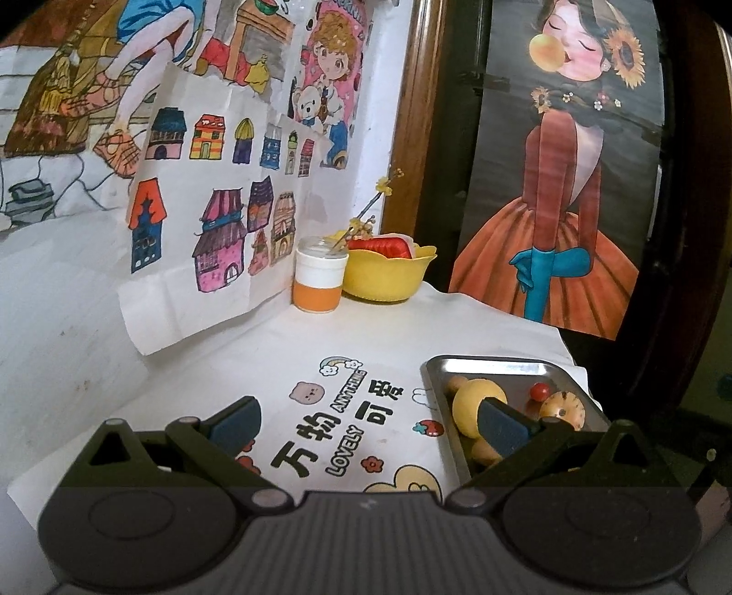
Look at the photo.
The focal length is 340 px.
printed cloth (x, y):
(320, 362)
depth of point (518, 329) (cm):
61.2
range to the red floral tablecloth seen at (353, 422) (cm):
red floral tablecloth not found
